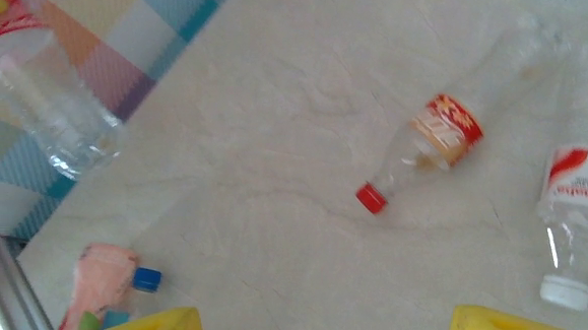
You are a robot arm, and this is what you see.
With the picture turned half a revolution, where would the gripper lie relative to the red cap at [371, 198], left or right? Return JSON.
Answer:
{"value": "right"}
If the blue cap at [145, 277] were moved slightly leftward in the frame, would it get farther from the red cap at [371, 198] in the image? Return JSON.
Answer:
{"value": "yes"}
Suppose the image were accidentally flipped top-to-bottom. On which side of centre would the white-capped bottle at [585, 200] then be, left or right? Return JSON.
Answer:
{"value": "right"}
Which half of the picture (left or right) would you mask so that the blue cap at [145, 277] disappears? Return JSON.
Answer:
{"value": "left"}
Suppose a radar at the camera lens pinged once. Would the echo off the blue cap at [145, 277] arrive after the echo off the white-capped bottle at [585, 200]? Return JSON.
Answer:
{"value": "yes"}
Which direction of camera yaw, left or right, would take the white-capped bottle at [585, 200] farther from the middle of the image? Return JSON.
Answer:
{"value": "left"}
